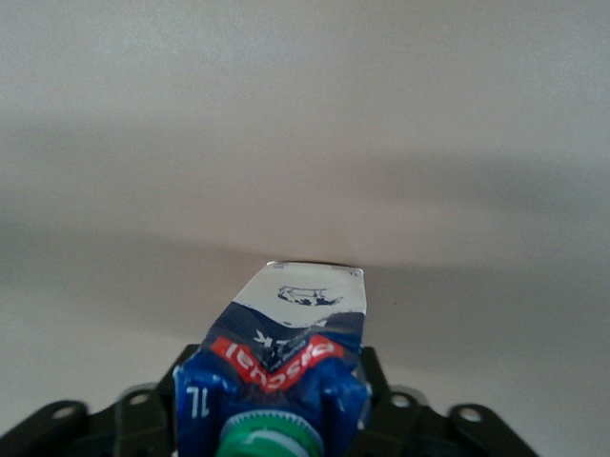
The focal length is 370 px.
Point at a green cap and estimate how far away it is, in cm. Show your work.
Position in the image: (259, 432)
Edges: (221, 433), (316, 433)
Size in the image = 316 - 221 = 95 px
Physical size: about 3.3 cm
Distance from the camera = focal length * physical size / size in the image = 370 * 3.3 / 95 = 12.9 cm
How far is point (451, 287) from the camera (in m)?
0.281
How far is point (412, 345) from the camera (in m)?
0.302
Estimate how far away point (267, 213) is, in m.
0.276
